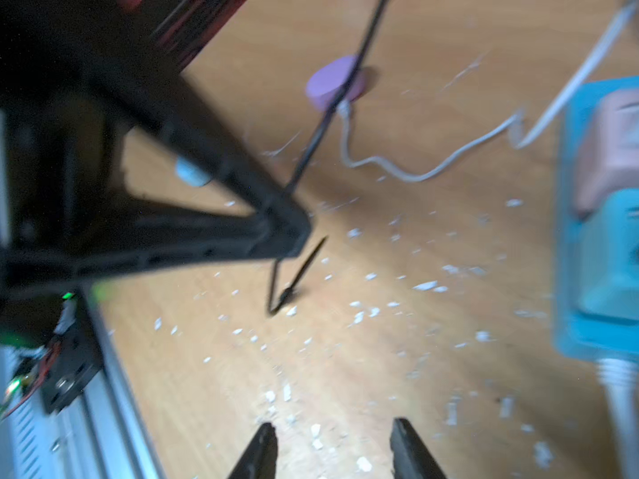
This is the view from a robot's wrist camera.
[INFO] the teal charger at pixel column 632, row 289 relative to gripper: Right by 11.5 centimetres; up by 3.0 centimetres; forward by 3.6 centimetres.
